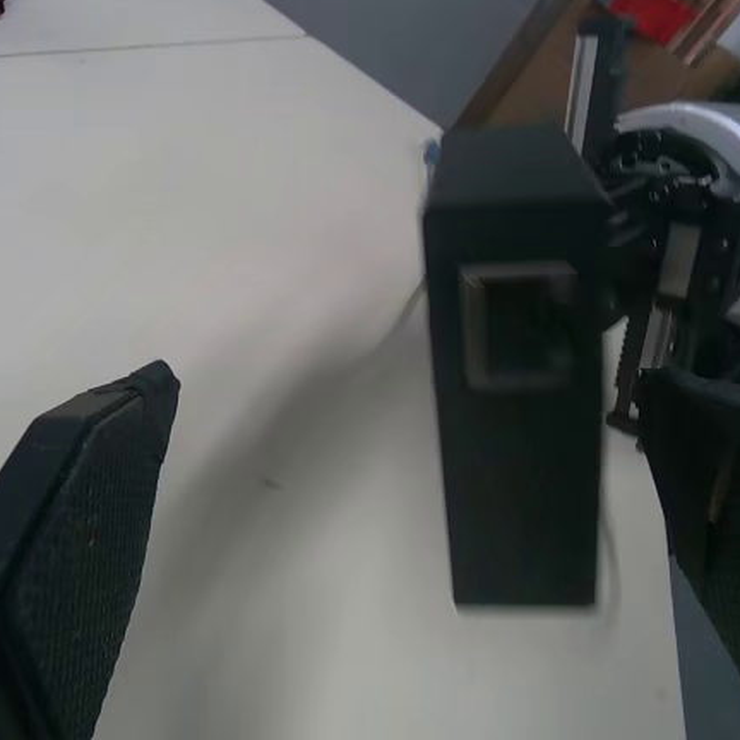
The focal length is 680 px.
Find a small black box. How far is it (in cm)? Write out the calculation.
Pixel: (516, 209)
Opposite edges: (434, 365), (600, 365)
Size in pixels = 600 − 434 = 166 px
Physical size ≈ 2.1 cm
Distance from the camera = focal length × physical size / size in pixels = 680 × 2.1 / 166 = 8.6 cm
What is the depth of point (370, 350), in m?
0.295
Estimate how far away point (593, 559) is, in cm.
9.3
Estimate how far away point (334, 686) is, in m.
0.173
